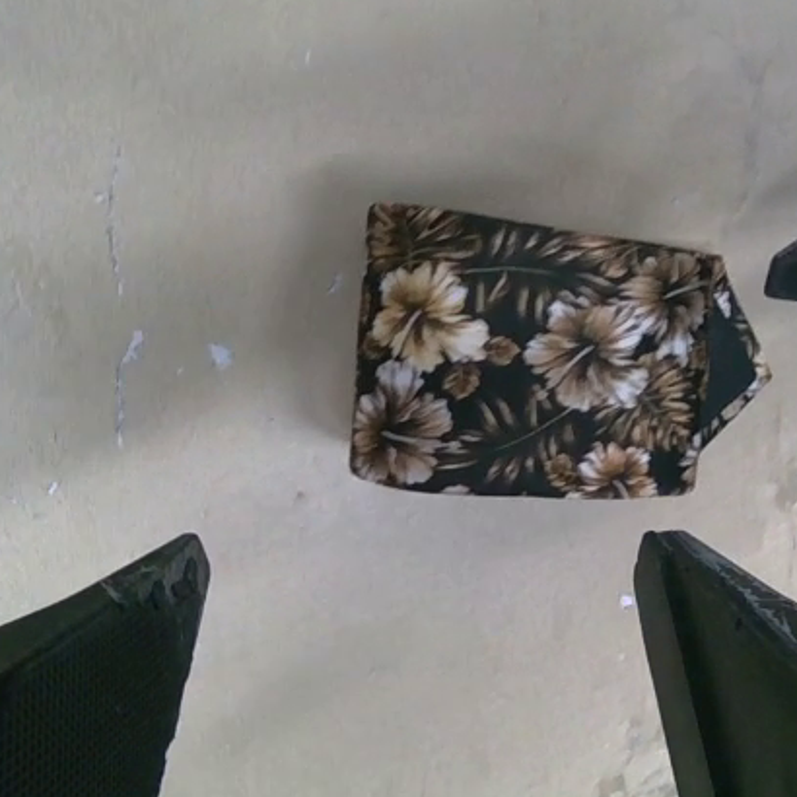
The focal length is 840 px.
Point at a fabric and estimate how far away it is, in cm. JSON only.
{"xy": [562, 364], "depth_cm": 19.9}
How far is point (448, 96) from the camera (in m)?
0.23
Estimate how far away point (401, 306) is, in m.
0.20
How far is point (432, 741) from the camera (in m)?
0.27
